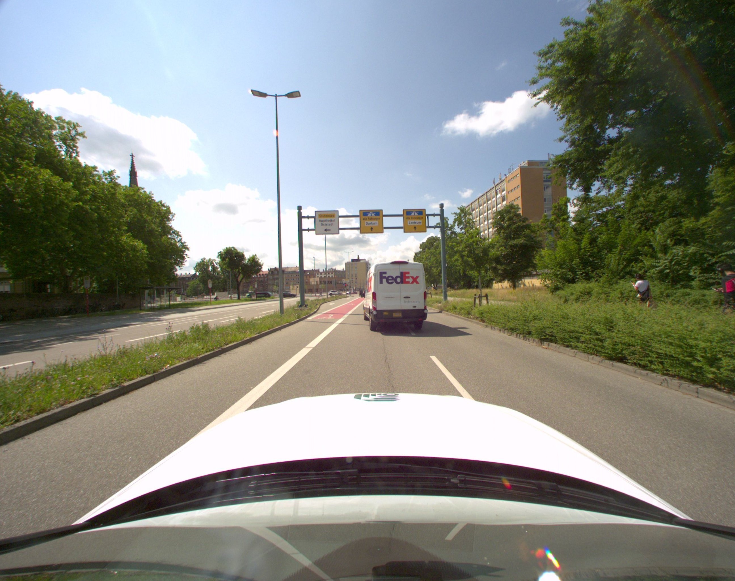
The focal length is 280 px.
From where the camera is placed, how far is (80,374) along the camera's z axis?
180 inches

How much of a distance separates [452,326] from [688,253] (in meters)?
8.66

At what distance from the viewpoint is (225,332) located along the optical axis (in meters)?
9.18

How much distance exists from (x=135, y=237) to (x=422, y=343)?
3762cm

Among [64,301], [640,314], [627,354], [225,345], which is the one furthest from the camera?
[64,301]

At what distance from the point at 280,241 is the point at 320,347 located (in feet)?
30.8

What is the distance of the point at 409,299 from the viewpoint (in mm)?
9472

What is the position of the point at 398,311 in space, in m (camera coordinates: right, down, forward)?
(0.88, 0.78, 9.38)

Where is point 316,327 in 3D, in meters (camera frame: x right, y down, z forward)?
(-2.32, 1.59, 11.43)

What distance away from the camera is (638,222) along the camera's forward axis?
81.2ft

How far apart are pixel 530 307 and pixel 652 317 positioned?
11.1 feet

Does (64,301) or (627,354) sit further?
(64,301)

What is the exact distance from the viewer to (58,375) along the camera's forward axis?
15.0 feet

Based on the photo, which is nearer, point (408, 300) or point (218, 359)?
point (218, 359)

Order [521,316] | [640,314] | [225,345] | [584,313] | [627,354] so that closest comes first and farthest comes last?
[627,354], [640,314], [584,313], [225,345], [521,316]

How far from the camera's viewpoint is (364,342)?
8099 millimetres

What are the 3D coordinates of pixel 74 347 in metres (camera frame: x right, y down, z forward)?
(-10.35, 2.00, 9.54)

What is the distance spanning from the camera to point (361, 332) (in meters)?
10.0

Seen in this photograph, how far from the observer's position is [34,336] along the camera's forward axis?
14523 millimetres

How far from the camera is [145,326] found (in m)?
17.1

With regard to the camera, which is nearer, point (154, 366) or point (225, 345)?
point (154, 366)

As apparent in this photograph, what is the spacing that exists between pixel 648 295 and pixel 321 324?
40.7ft

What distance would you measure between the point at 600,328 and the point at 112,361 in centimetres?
1002
